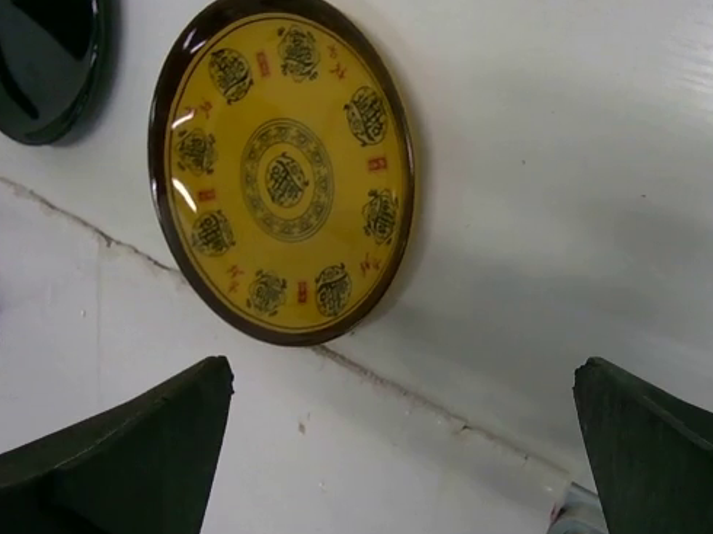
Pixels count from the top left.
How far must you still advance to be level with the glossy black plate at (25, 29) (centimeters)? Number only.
24.6
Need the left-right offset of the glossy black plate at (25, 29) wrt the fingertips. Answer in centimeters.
21.9 to the left
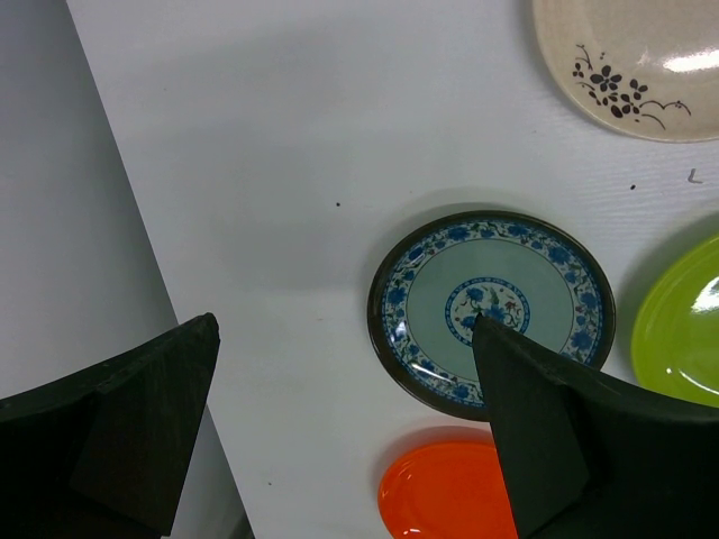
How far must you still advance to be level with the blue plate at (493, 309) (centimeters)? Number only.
8.2
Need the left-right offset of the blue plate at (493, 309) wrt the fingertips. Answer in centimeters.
9.2 to the right
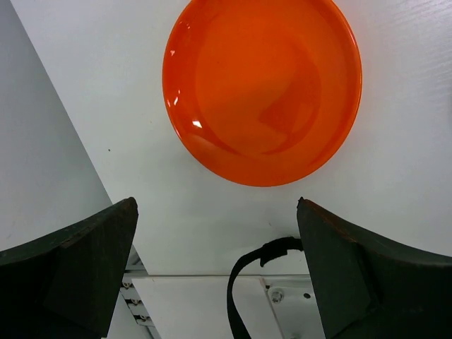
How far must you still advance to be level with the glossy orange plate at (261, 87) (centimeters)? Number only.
10.0
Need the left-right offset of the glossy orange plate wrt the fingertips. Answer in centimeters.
3.2 to the right
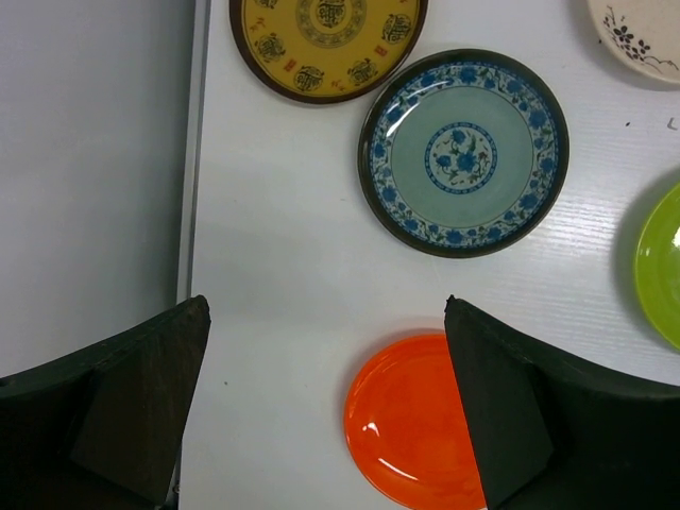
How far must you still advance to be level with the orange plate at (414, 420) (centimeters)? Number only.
3.4
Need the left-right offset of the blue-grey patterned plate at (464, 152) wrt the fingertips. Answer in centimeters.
10.0 to the right
